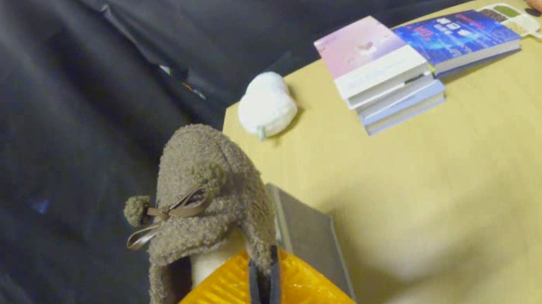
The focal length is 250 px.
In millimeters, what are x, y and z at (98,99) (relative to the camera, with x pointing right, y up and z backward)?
(-440, 155, -535)

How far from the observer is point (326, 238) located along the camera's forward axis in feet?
0.994

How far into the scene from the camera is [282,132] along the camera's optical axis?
562 mm

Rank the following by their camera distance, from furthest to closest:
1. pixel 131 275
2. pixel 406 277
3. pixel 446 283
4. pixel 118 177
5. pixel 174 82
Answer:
pixel 174 82, pixel 118 177, pixel 131 275, pixel 406 277, pixel 446 283

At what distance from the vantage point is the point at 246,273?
111 mm

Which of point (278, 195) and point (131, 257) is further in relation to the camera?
point (131, 257)

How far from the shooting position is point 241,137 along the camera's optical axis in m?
0.651

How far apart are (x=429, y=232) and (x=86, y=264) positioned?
61.1 centimetres

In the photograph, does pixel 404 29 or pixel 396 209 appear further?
pixel 404 29

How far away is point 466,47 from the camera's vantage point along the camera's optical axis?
31.0 cm

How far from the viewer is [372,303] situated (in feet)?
0.827

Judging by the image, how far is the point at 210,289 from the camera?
95 millimetres

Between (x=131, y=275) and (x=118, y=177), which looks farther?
(x=118, y=177)

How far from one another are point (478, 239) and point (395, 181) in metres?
0.161

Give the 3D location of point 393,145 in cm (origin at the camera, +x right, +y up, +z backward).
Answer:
(19.6, 1.4, -37.6)

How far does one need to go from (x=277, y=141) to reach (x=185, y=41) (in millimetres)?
501

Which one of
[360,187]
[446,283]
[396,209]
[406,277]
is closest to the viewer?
[446,283]

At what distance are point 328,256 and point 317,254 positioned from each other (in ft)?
0.120

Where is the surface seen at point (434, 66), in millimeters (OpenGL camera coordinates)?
(263, 160, -331)

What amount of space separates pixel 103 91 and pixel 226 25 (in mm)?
418

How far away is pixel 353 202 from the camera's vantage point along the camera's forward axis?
0.364 meters

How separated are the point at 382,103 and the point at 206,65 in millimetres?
622

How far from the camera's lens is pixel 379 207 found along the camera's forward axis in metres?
0.333
